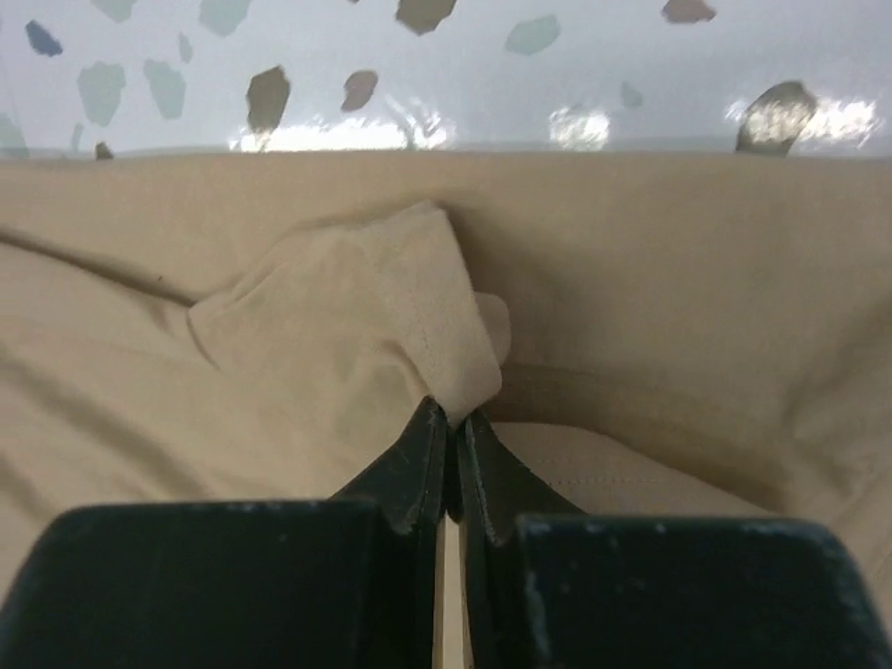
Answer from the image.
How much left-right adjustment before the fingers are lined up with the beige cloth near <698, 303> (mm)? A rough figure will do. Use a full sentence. Centering the tool tip on the beige cloth near <698, 303> calls for a sideways translation of 62mm right.
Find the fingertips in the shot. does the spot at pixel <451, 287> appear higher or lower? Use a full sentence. In the shot, the spot at pixel <451, 287> appears higher than the fingertips.
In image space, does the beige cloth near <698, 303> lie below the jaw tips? No.
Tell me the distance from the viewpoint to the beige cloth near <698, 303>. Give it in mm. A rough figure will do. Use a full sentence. Measured from the camera, the beige cloth near <698, 303> is 136mm away.
